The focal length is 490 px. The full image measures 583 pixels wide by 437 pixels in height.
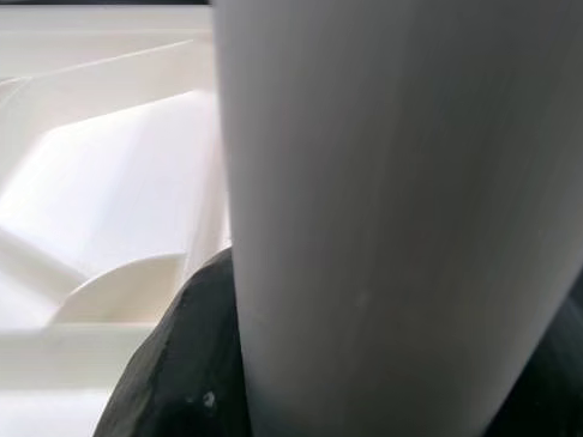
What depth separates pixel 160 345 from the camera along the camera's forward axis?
0.200ft

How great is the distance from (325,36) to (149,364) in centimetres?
4.3

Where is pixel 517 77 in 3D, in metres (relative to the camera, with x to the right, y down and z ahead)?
(0.021, -0.013, 0.044)

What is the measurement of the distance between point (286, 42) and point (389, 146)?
0.014m

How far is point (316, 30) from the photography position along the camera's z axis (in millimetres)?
45

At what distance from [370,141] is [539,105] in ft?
0.054

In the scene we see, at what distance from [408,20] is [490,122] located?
1.3cm

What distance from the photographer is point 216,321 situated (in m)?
0.062

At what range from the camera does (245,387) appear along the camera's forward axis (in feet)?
0.207

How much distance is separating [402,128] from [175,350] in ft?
0.122

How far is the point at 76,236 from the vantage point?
0.160 metres

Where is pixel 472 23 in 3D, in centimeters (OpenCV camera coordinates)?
(1.6, -1.7, 4.1)

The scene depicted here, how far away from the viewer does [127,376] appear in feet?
0.199

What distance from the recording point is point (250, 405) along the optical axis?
6.4 centimetres

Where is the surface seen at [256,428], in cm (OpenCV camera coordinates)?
(-0.5, 2.8, 6.6)

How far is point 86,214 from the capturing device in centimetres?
17.0

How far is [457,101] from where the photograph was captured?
0.045 meters
